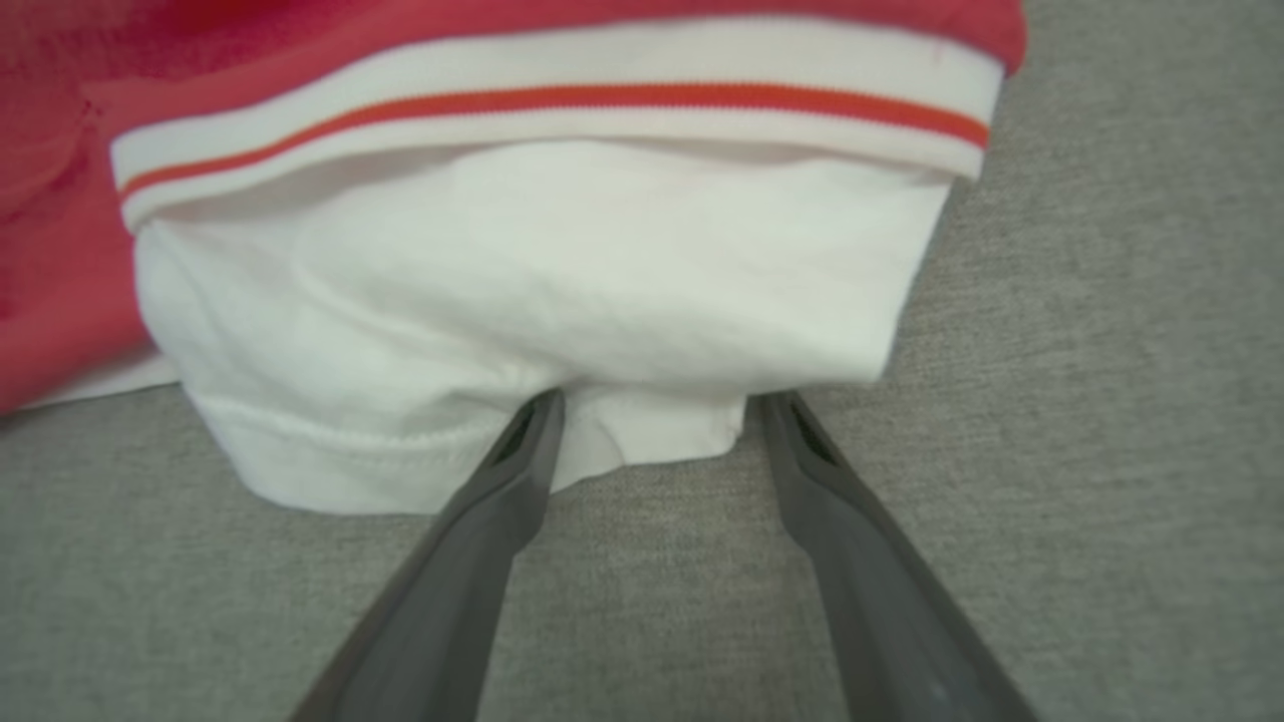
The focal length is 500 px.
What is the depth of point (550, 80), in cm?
8.1
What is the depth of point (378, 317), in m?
0.085
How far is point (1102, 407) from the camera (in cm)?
8.5
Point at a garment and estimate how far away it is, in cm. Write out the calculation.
Position in the image: (478, 202)
Edge pixels: (137, 259), (921, 253)
Apparent span = √((921 - 137)² + (259 - 253)²) = 784 px
Actual span ≈ 14.0 cm
Distance = focal length × actual span / apparent span = 500 × 14.0 / 784 = 8.9 cm
